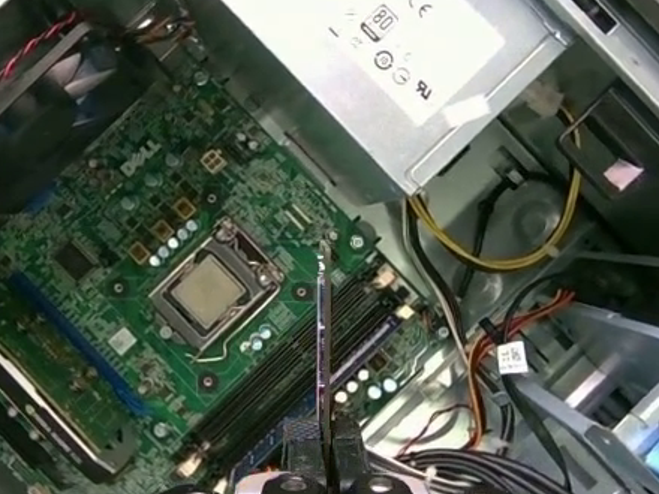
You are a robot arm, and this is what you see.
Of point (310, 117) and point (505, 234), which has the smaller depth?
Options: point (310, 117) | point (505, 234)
point (310, 117)
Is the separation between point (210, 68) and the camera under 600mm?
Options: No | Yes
Yes
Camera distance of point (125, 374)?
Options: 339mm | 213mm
339mm
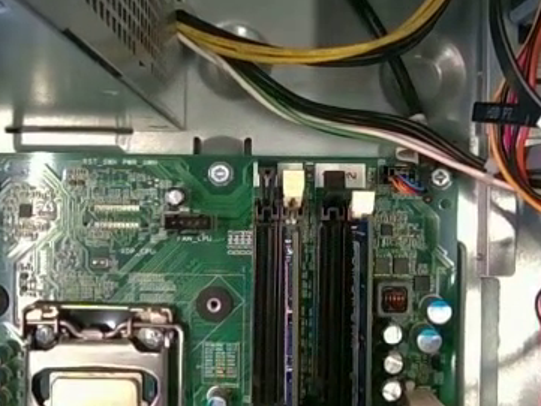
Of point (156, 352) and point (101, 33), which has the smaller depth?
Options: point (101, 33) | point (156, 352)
point (101, 33)
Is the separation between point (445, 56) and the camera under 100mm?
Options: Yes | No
No
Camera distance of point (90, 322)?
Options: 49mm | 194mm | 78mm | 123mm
194mm
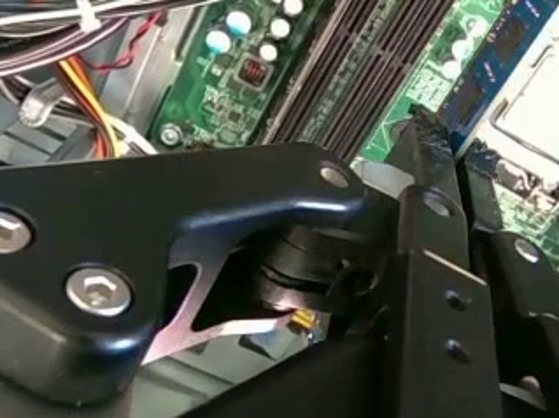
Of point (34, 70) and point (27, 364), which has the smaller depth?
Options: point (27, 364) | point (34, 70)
point (27, 364)
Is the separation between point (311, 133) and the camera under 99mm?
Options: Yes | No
No
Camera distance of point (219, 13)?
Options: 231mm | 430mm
231mm
